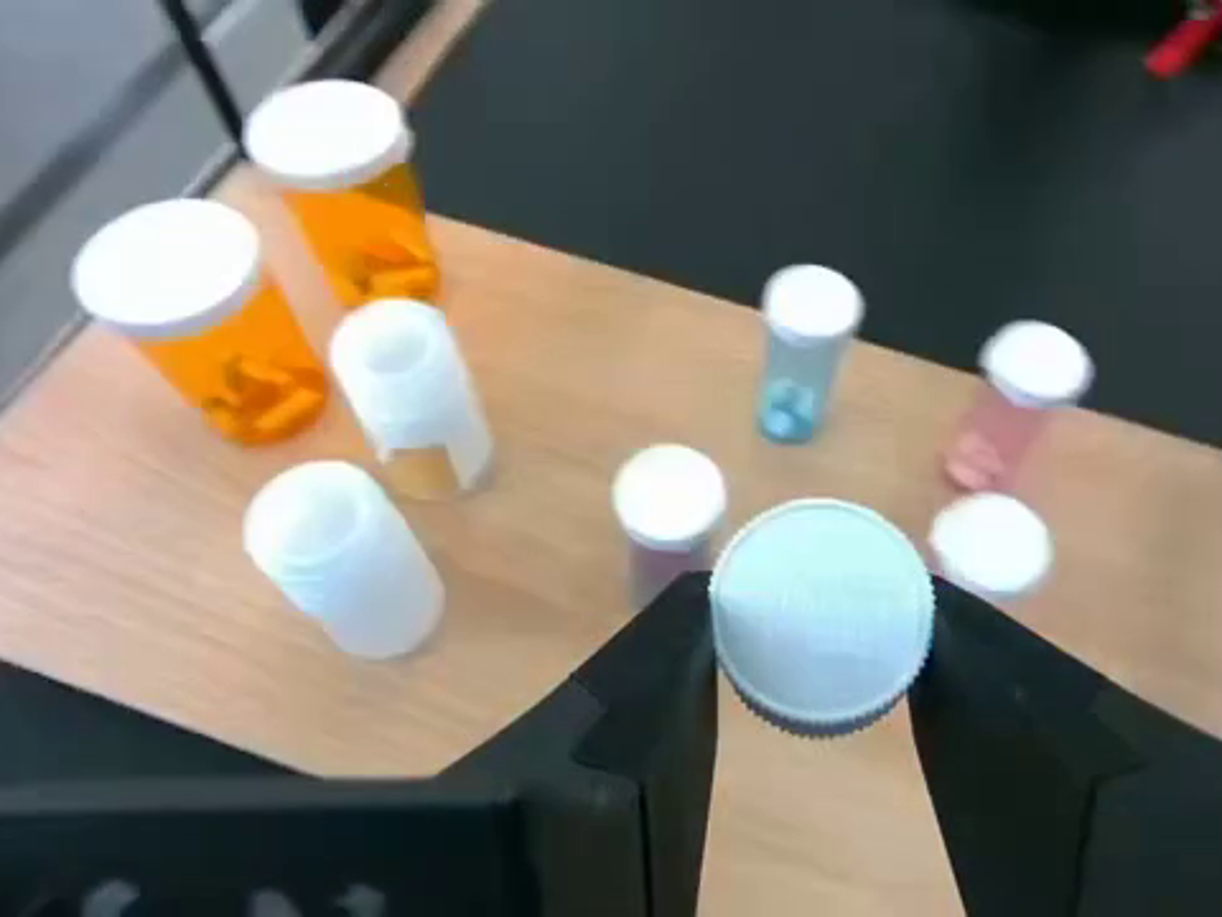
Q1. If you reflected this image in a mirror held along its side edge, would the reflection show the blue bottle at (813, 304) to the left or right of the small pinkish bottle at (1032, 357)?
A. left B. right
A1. B. right

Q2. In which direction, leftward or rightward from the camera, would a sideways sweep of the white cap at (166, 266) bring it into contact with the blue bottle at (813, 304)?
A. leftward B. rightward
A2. B. rightward

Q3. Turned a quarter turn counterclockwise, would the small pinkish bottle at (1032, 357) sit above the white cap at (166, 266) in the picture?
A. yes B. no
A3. A. yes

